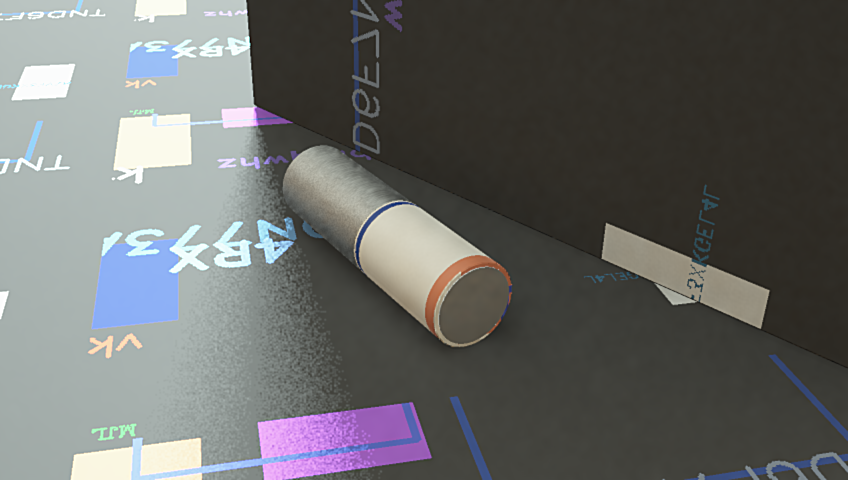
Operator: Looking at the battery, how wide is it? Give it in m. Round it. Leave out the unit.
Robot: 0.02
Operator: What's the depth of the battery in this frame? Give it in m. Round it. Leave out the unit.
Robot: 0.19
